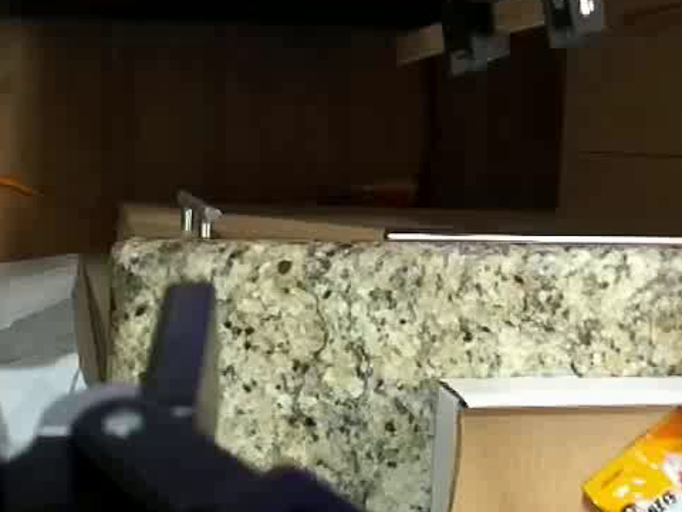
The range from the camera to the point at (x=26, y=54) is 133 centimeters.
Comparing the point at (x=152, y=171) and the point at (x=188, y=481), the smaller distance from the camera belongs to the point at (x=188, y=481).
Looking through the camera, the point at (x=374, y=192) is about 146 centimeters away.
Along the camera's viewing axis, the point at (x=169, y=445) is 11 centimeters out.
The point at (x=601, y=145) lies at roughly 107 centimeters from the camera.
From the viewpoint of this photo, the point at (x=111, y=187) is 137 centimeters away.
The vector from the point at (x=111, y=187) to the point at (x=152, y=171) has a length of 6 centimeters.
